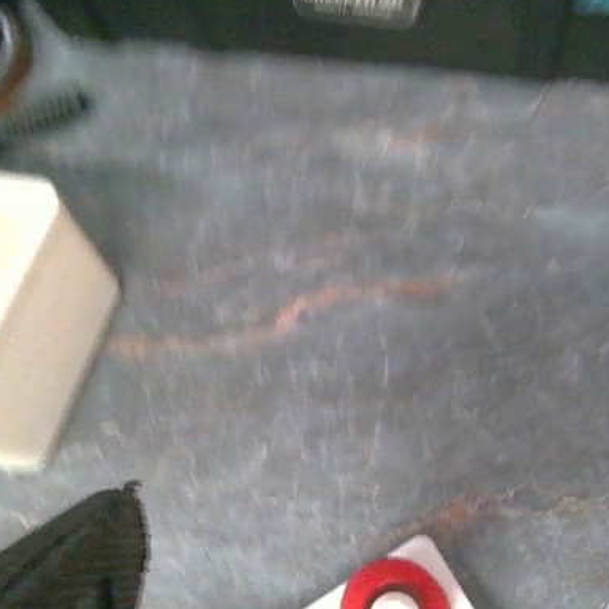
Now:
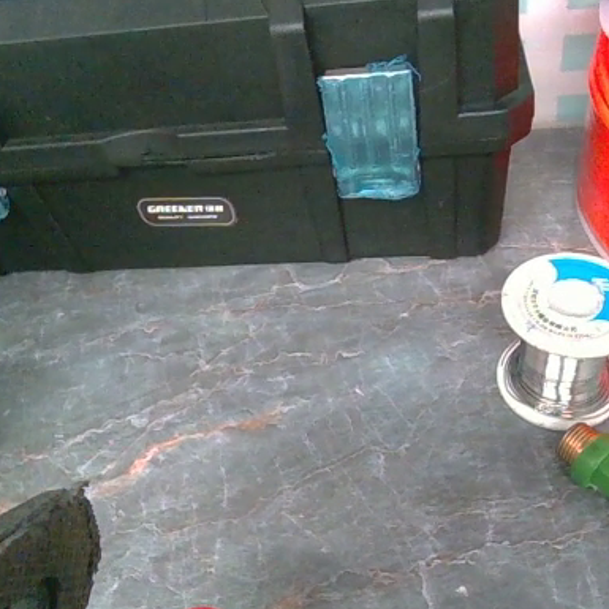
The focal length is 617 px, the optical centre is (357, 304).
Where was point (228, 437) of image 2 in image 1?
[390, 299]
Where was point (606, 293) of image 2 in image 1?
out of view
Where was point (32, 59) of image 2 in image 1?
out of view
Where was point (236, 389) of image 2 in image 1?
[400, 239]
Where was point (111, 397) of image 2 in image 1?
[250, 226]
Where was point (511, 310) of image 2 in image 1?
out of view
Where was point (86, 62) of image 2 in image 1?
out of view
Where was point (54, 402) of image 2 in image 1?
[184, 222]
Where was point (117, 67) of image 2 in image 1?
out of view
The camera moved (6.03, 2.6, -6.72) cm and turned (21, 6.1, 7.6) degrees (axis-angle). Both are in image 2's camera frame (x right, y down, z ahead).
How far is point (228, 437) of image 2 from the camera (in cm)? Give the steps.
Same point in image 1: (390, 299)
Lens distortion: small
With the camera's turn undone = (390, 299) rotated by (-21, -6.1, -7.6) degrees = (339, 534)
Parallax in x = 339 − 228 = 111 px
Pixels from centre = 339 − 357 = -18 px
Depth = (focal length × move right − pixels from centre × move ahead) ÷ parallax = (617 × 6.03 − (-18) × (-6.72)) ÷ 111 = (3720.51 − 120.96) ÷ 111 = 3599.55 ÷ 111 = 32.4 cm
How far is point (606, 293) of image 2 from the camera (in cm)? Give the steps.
Same point in image 1: out of view, so can't triangulate
Estimated depth ≈ 28.2 cm
